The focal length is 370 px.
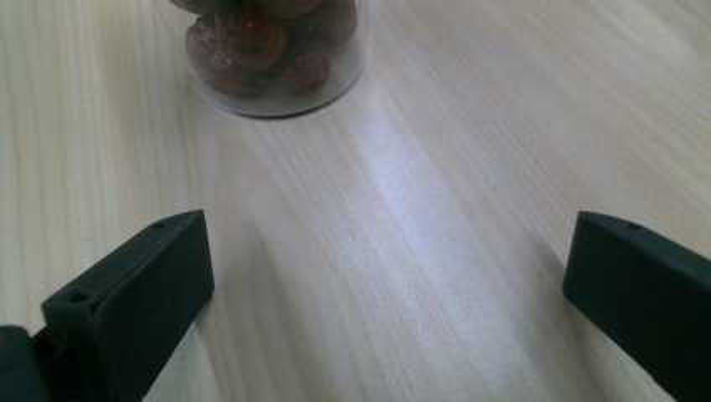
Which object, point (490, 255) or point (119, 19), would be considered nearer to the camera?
point (490, 255)

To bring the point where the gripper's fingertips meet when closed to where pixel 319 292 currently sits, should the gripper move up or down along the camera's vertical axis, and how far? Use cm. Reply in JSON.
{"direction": "down", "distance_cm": 2.6}

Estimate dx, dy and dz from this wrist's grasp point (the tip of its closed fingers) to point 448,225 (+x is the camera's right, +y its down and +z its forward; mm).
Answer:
(28, 3, 30)

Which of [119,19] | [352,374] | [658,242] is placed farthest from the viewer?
[119,19]

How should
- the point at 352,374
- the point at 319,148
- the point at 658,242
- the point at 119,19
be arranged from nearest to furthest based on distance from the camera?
the point at 658,242 < the point at 352,374 < the point at 319,148 < the point at 119,19

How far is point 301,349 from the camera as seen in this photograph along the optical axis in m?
0.121

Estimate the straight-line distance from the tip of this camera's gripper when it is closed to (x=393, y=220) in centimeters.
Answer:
3.2

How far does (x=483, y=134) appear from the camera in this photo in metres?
0.163

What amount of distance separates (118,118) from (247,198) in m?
0.079

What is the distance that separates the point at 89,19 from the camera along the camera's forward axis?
20.1cm

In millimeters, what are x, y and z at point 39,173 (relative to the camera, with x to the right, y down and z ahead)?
(-134, -12, 154)

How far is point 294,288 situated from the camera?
0.429 feet

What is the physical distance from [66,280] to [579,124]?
0.722ft

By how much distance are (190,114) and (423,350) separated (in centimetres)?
14.2

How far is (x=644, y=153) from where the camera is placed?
0.518 ft

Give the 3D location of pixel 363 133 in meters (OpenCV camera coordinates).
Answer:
(0.004, -0.030, 0.163)

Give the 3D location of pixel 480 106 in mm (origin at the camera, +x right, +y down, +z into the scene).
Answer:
(59, -44, 171)

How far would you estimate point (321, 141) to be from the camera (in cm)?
16.2

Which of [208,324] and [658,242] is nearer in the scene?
[658,242]

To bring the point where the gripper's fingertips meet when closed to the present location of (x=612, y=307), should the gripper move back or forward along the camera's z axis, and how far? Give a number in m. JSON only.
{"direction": "back", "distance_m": 0.038}

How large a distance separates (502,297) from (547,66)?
0.124 meters

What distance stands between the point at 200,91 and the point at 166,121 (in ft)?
0.072

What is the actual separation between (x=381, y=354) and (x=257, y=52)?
119 mm

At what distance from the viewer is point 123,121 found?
167 mm

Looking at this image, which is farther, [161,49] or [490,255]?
[161,49]

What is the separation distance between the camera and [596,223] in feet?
0.252

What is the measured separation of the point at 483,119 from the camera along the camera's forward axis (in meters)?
0.167
